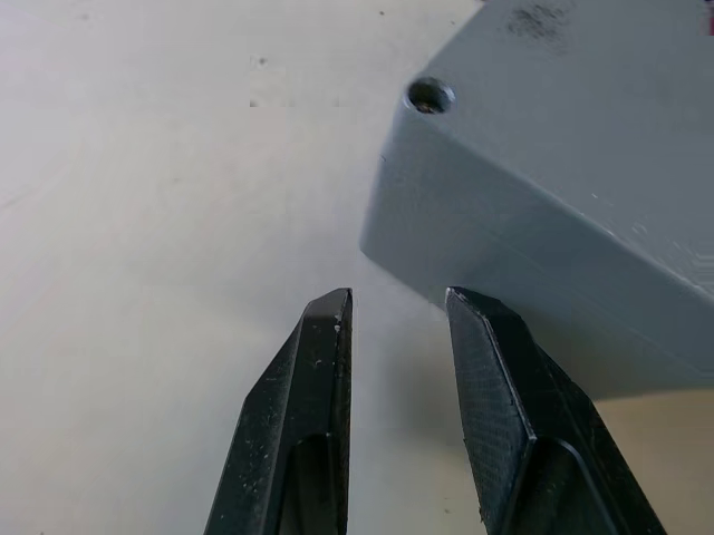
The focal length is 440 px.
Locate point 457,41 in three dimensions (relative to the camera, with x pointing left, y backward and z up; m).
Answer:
(-0.018, -0.077, 0.040)

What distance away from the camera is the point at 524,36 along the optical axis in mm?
82

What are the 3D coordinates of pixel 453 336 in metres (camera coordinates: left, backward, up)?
(-0.020, -0.090, -0.014)

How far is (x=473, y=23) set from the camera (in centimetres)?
8.0

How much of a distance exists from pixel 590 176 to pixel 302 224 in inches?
2.90

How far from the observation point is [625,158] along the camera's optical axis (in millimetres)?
71

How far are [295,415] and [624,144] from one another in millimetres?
68

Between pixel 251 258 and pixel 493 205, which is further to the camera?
pixel 251 258

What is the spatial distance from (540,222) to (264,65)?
0.363 feet

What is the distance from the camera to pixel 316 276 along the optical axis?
0.376ft

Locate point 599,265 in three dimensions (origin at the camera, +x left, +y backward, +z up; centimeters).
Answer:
(-3.9, -7.0, 0.0)

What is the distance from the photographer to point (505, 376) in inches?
2.56

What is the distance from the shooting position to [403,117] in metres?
0.071

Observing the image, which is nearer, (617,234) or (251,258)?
(617,234)

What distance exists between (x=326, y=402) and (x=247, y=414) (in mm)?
12

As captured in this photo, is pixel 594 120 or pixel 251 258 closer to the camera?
pixel 594 120

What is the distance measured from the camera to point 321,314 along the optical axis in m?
0.076

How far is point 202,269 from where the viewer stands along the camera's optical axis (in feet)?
0.376

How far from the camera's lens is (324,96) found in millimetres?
140

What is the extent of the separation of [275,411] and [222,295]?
56 millimetres

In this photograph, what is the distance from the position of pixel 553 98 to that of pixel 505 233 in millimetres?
25
